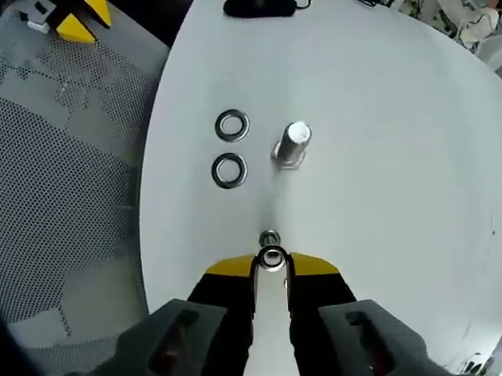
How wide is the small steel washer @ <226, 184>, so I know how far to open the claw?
~3.5 centimeters.
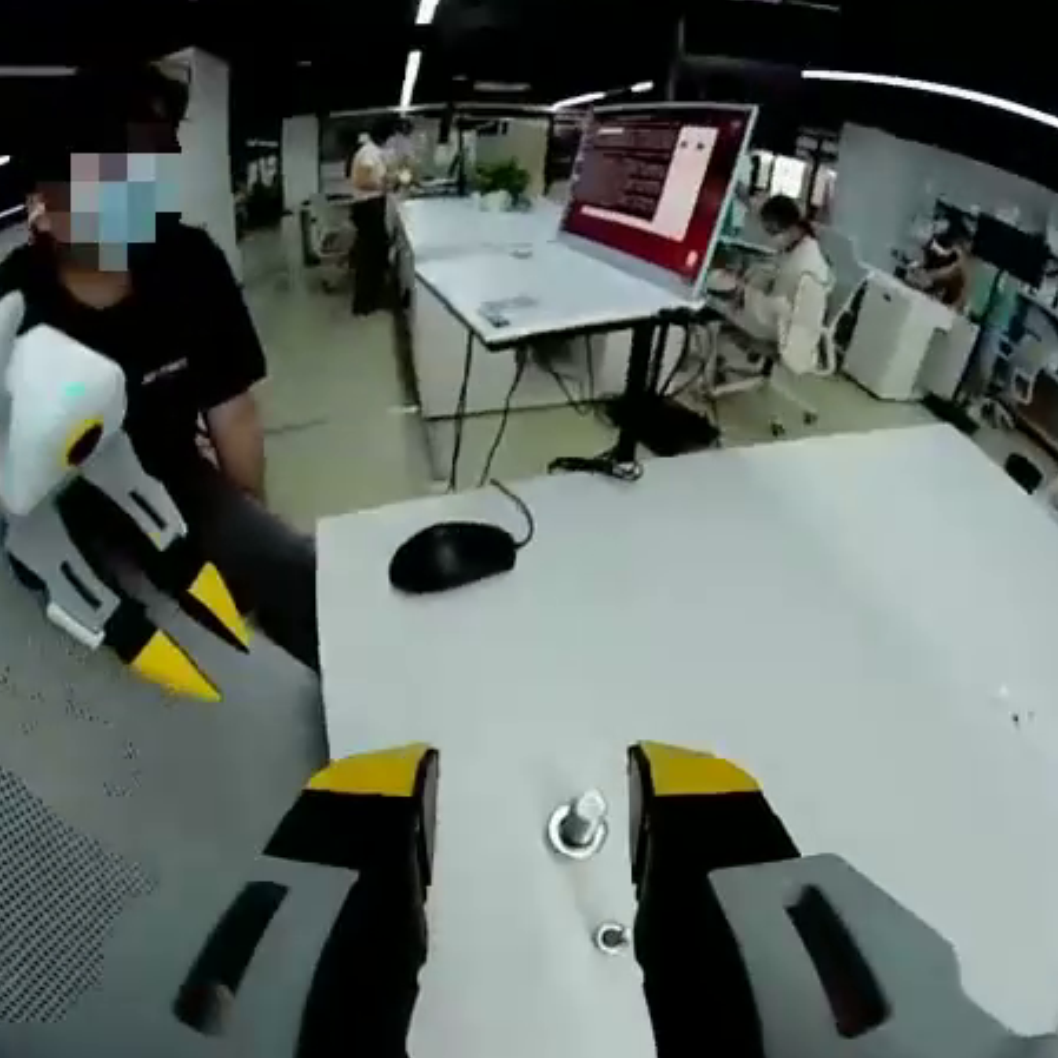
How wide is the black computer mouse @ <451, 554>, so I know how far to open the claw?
~5.6 centimeters.
